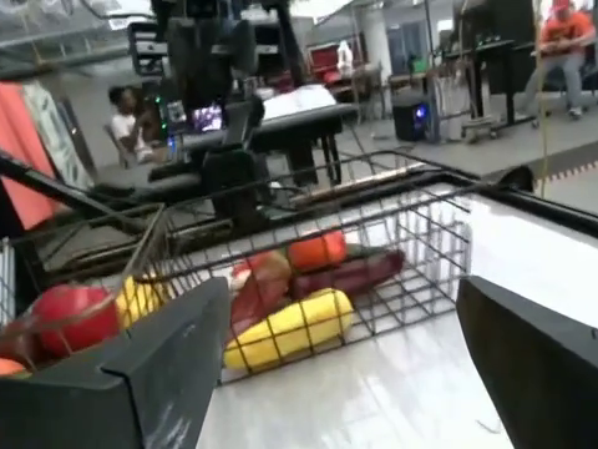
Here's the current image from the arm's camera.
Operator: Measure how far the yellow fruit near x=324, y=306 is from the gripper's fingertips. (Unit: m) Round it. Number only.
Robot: 0.28
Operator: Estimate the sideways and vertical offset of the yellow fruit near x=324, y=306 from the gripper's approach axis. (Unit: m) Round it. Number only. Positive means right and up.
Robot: (0.01, -0.15)
